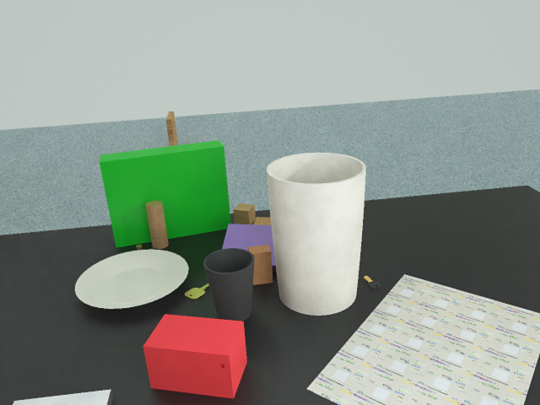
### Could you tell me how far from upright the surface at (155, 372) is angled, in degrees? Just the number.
0

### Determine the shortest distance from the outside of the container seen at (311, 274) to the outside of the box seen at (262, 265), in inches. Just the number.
0.5

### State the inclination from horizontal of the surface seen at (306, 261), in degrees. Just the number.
87

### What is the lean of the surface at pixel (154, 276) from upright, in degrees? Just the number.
90

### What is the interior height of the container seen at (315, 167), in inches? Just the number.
7.7

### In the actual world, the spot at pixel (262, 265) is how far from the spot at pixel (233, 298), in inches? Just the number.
4.4

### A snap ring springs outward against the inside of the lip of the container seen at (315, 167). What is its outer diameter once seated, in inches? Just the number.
5.1

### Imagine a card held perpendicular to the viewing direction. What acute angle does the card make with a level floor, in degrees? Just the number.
67

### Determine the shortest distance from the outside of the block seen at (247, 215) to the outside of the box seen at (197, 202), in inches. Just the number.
0.4

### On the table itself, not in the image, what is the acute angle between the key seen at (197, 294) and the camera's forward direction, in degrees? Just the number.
41

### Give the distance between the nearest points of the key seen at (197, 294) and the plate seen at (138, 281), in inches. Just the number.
0.6

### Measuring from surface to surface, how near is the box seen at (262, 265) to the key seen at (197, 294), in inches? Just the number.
2.2

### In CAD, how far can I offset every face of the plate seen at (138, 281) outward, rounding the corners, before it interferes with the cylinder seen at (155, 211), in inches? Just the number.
1.5

